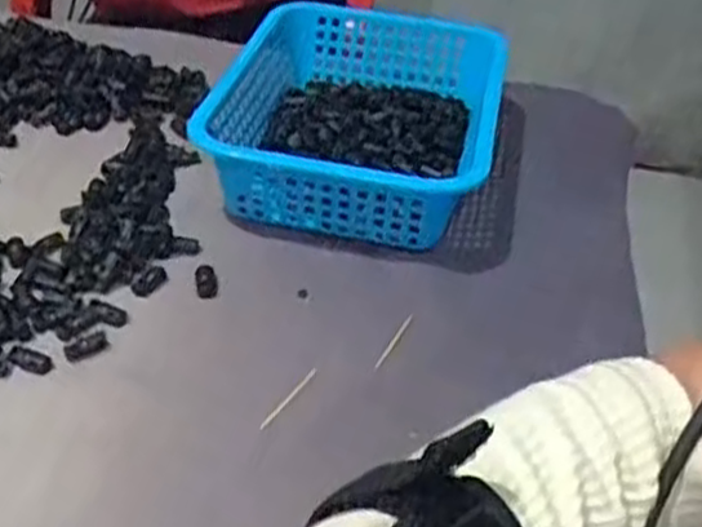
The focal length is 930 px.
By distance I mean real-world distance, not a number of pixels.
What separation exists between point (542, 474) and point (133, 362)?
37.9 cm

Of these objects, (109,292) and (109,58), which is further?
(109,58)

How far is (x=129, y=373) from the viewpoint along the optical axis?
22.99 inches

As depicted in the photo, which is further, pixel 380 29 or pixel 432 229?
pixel 380 29

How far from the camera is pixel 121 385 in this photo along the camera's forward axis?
57.4 centimetres

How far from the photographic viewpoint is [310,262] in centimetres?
68.6

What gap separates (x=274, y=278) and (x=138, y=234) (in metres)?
0.104

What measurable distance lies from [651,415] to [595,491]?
0.114 ft

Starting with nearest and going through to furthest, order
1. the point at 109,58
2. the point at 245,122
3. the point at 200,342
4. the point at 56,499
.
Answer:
the point at 56,499
the point at 200,342
the point at 245,122
the point at 109,58

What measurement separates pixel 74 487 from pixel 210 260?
8.60 inches

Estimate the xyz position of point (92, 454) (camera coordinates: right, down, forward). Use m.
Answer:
(-0.148, 0.109, 0.526)

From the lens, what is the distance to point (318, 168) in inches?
25.73

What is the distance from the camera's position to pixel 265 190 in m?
0.686

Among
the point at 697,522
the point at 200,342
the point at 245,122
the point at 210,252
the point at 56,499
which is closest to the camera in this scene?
the point at 697,522

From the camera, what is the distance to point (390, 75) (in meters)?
0.913

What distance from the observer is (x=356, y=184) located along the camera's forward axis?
0.662 meters

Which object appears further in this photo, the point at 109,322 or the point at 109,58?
the point at 109,58

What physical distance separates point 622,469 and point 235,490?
0.981 ft

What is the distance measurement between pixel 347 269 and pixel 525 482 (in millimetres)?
437

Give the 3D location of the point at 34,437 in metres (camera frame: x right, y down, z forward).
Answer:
(-0.183, 0.100, 0.530)

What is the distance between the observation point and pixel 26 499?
48.7cm

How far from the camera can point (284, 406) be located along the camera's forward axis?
0.562 m

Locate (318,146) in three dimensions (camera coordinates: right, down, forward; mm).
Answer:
(-27, -97, 770)
